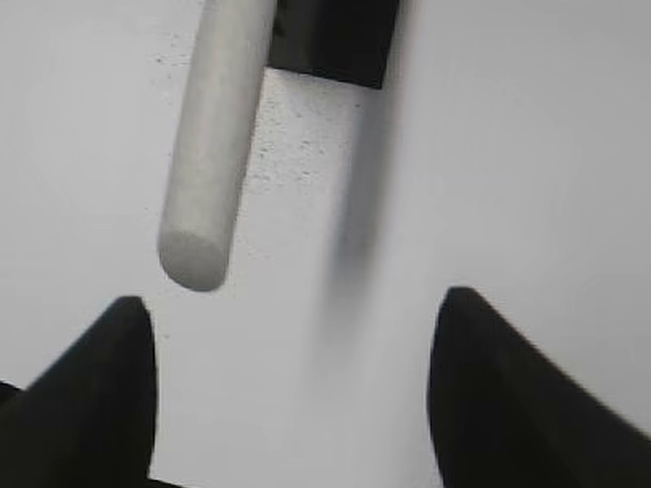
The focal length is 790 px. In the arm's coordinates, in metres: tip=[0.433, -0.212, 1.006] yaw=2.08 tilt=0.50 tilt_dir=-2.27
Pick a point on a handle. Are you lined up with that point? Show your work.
Handle: at (232, 39)
Going straight down, the gripper lands at: (382, 268)
Gap right in the image ≈ -0.027 m
Gap up in the image ≈ 0.066 m
Image right, in the arm's axes = (cos(yaw), sin(yaw)) = (cos(2.08), sin(2.08)) = (-0.487, 0.873)
Image up, in the arm's axes = (-sin(yaw), cos(yaw)) = (-0.873, -0.487)
Move = gap right × image right + gap up × image up = -0.027 × (-0.487, 0.873) + 0.066 × (-0.873, -0.487) = (-0.044, -0.056) m
New position = tip + move = (0.433, -0.212) + (-0.044, -0.056) = (0.389, -0.268) m
Distance to move = √((-0.044)² + (-0.056)²) = 0.071 m
Lined up (within 0.02 m)? 0.071 ≥ 0.02, so no
